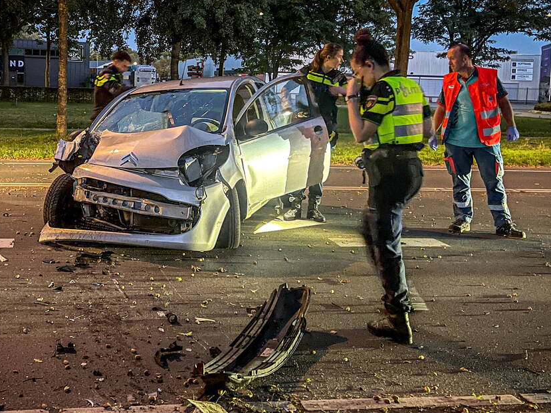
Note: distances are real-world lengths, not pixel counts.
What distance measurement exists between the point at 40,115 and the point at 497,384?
114 ft

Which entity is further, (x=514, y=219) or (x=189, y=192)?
(x=514, y=219)

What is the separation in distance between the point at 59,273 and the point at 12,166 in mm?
8556

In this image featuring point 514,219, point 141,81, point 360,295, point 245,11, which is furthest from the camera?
point 141,81

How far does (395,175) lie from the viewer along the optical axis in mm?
5108

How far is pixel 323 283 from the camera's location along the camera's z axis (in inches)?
255

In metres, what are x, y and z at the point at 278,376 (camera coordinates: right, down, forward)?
(0.01, 0.93, 4.23)

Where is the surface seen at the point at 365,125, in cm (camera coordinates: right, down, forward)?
(59, -54, 515)

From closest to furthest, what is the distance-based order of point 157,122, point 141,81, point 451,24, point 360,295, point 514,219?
point 360,295, point 157,122, point 514,219, point 451,24, point 141,81

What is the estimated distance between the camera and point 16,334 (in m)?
4.87

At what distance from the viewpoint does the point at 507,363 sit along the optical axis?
182 inches

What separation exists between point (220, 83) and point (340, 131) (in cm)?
2016

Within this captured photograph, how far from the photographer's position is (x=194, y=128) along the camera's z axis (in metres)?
7.31

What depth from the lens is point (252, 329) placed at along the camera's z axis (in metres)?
4.75

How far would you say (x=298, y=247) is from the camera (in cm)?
791

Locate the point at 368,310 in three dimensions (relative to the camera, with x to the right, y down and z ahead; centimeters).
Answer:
(68, 76, 568)

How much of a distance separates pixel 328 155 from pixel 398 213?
4168mm

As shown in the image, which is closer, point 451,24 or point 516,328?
point 516,328

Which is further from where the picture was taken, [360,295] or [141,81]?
[141,81]

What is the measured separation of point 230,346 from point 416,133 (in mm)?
1940

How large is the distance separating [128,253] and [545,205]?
21.4 feet

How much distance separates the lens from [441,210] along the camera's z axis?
10486mm

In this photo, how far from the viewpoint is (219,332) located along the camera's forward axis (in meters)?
5.01
